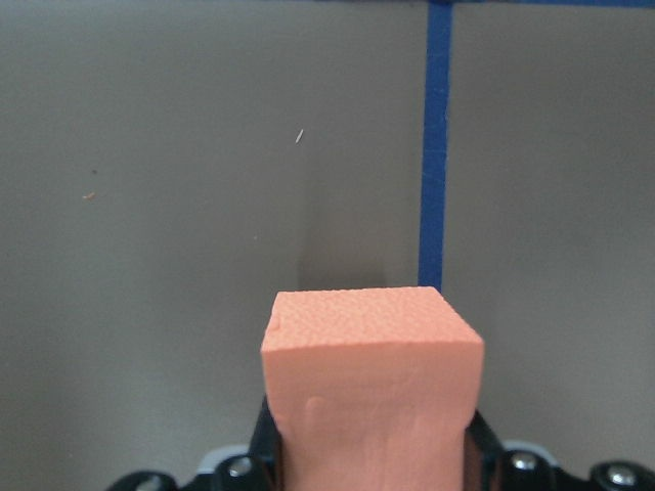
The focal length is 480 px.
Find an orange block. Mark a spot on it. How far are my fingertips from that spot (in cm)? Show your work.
Where the fingertips would meet: at (365, 418), depth ≈ 16.0 cm
Orange block: at (374, 370), depth ≈ 13.2 cm
Ahead = object depth − fingertip depth = 13.2 − 16.0 = -2.8 cm
Right of the fingertips ≈ 0.0 cm
Down from the fingertips ≈ -2.3 cm
Distance = √(ahead² + right² + down²) = √((-2.8)² + 0.0² + (-2.3)²) = 3.6 cm
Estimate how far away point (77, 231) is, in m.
0.196
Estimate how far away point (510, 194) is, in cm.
19.7
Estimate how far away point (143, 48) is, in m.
0.192
